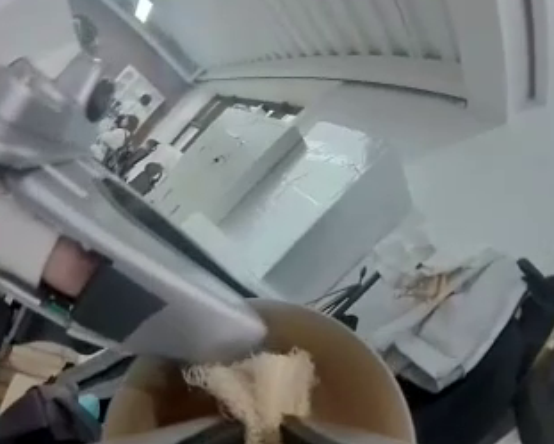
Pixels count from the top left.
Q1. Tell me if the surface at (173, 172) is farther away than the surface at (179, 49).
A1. no

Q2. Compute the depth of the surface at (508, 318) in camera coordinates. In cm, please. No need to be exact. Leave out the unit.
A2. 49

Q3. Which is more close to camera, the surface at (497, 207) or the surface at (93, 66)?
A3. surface at (93, 66)

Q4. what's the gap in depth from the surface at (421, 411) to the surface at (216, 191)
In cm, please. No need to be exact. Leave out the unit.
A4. 85

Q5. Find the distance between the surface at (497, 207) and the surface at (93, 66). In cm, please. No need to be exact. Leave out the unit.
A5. 129

